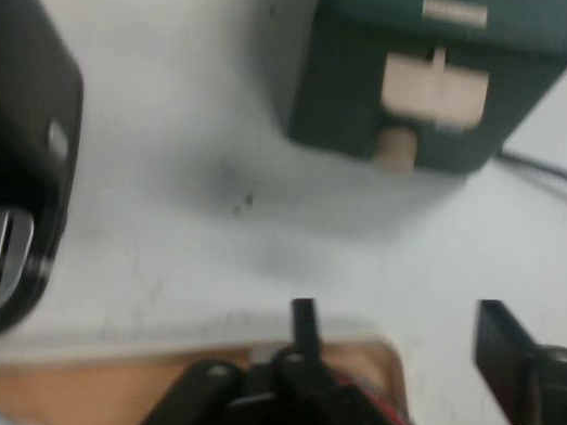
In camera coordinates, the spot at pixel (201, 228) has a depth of 43.4 centimeters.
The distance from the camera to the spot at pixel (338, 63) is 35.1 centimeters.
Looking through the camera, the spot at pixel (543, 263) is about 44.1 centimeters away.
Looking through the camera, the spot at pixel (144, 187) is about 44.3 centimeters away.
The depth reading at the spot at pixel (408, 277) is 43.2 centimeters.
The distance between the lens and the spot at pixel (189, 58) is 47.4 centimeters.
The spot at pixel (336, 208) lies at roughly 44.4 centimeters from the camera.
